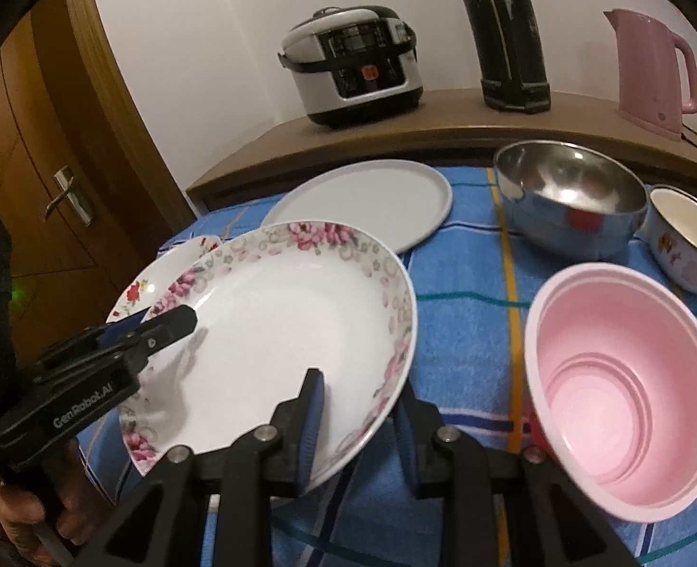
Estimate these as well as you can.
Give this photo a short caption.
Gripper holding a floral plate

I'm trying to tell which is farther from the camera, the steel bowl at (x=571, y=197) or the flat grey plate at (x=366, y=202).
Measured from the camera, the farther of the steel bowl at (x=571, y=197) and the flat grey plate at (x=366, y=202) is the flat grey plate.

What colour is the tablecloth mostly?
The tablecloth is mostly blue.

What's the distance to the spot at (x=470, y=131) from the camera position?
From where the picture was taken, the spot at (x=470, y=131) is about 0.300m away.

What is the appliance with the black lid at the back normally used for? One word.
Cooking

